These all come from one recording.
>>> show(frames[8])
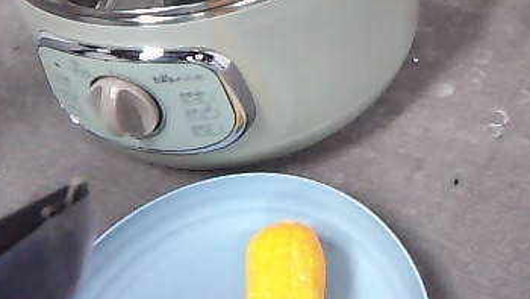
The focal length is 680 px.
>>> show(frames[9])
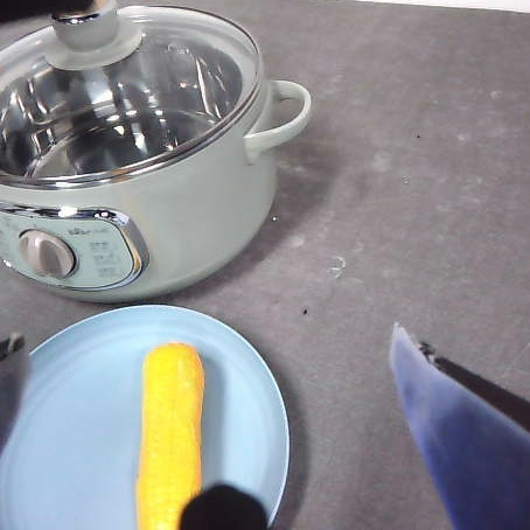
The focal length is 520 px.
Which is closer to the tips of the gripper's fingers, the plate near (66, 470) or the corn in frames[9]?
corn
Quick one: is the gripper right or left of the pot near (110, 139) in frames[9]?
right
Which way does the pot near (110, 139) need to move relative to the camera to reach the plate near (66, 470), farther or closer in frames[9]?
closer
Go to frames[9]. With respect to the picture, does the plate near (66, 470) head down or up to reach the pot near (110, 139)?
up
